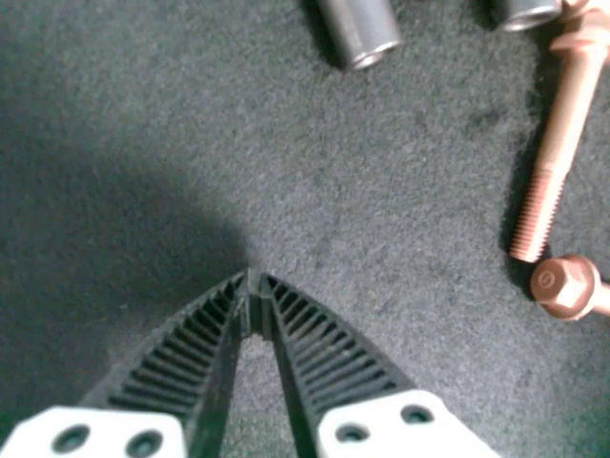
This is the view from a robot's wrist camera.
> Would you say the surface at 129,80 sits under 10 centimetres away from the camera?
[A] No
[B] Yes
A
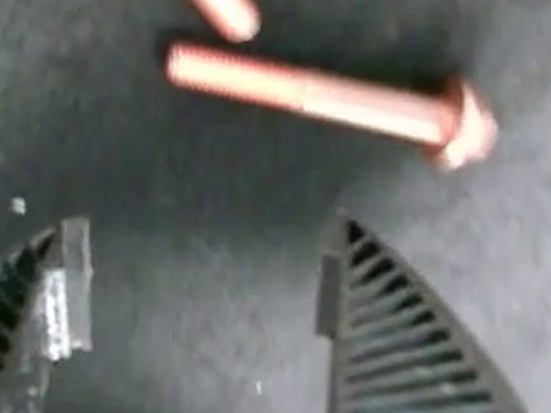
> Would you say the surface at 494,268 sits under 43 centimetres away from the camera?
[A] No
[B] Yes
B
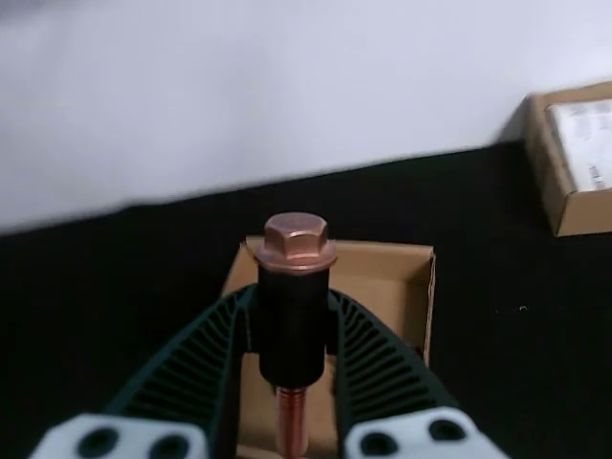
> Would you say the sleeve located at 291,330 sits under 8 centimetres away from the camera?
[A] No
[B] Yes
A
